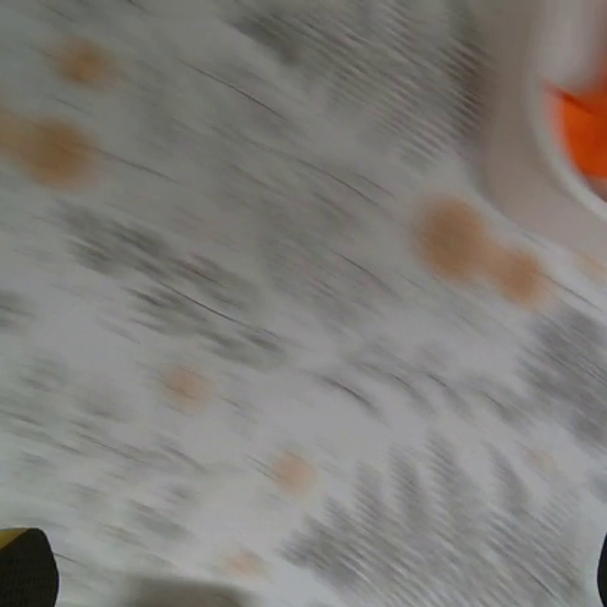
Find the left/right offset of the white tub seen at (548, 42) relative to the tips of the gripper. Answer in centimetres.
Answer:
Roughly 8.6 cm to the right for the white tub seen at (548, 42).
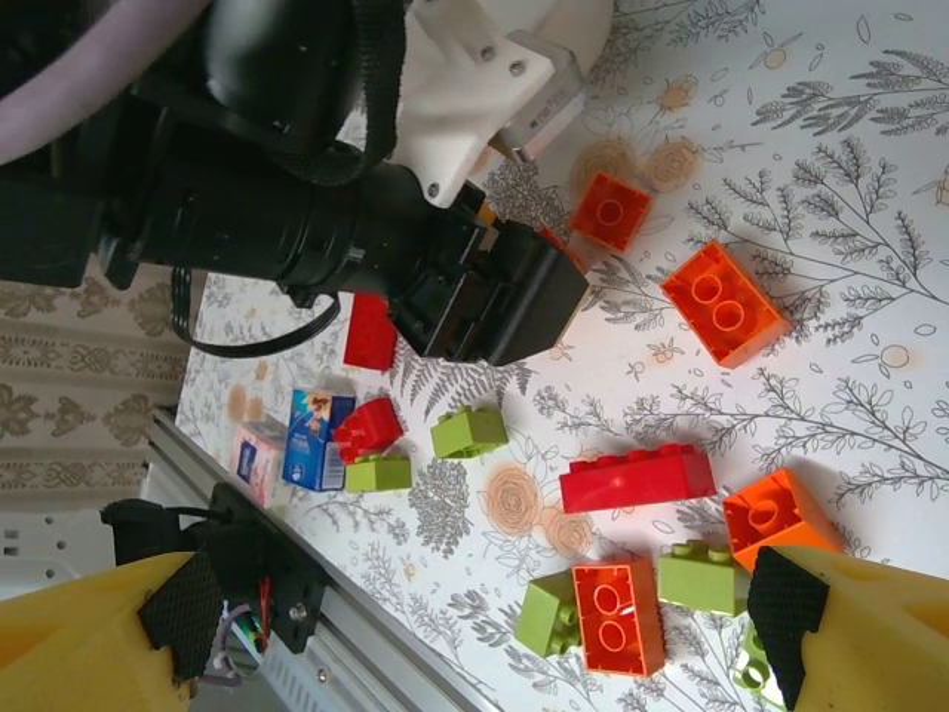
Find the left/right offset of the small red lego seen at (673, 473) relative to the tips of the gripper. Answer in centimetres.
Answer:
Roughly 8.3 cm to the right for the small red lego seen at (673, 473).
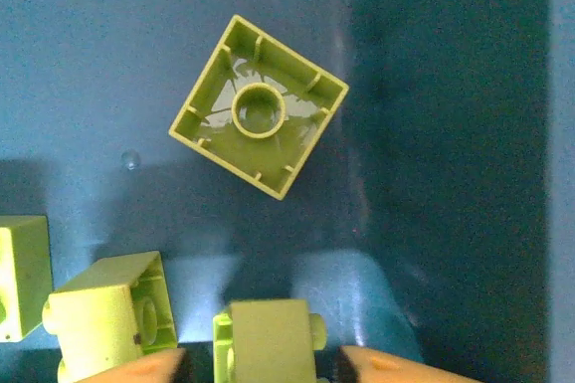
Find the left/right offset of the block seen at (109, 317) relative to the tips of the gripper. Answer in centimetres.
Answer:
Roughly 3.6 cm to the left for the block seen at (109, 317).
